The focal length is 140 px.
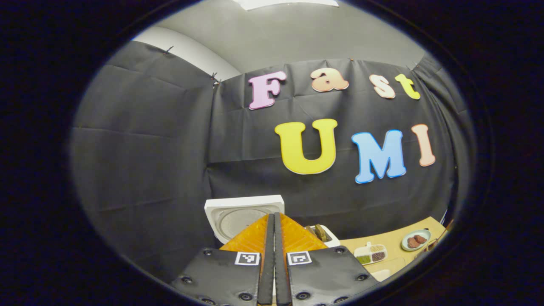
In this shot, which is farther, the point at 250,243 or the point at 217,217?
the point at 217,217

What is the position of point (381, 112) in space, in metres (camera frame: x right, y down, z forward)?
(0.642, -0.283, 0.574)

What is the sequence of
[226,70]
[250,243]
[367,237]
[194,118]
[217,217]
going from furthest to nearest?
1. [226,70]
2. [194,118]
3. [367,237]
4. [217,217]
5. [250,243]

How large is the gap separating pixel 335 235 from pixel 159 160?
109.8 centimetres

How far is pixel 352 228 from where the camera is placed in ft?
1.881

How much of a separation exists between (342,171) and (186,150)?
91.6 centimetres

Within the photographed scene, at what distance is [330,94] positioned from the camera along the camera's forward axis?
693 mm

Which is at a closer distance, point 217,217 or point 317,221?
point 217,217

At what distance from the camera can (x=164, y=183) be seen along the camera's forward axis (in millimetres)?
549

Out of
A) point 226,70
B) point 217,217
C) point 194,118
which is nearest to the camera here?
point 217,217

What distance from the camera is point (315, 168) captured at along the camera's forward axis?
0.678 meters

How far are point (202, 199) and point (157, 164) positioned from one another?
394 millimetres

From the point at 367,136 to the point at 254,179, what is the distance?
2.298ft

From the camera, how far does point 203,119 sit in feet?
2.873

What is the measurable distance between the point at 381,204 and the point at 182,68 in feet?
5.504

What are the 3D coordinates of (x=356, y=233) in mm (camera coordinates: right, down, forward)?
(499, 534, 559)

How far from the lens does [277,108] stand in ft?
2.610

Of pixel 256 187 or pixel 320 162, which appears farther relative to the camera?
pixel 256 187

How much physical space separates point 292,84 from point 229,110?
49.3 cm

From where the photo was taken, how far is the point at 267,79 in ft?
2.780

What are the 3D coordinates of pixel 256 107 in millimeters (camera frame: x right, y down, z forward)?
(-111, -360, 849)

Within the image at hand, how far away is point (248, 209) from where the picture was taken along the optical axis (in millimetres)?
330

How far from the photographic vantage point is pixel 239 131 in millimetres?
843
